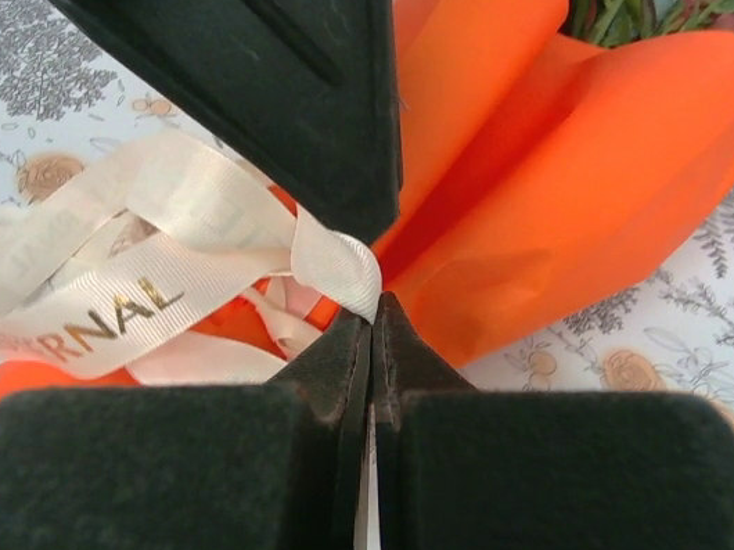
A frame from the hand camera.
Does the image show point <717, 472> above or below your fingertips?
Below
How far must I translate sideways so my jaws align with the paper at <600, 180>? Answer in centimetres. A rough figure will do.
Right by 9 cm
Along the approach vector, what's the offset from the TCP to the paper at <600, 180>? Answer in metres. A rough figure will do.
0.07 m
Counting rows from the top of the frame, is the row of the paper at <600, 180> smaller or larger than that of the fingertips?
Smaller
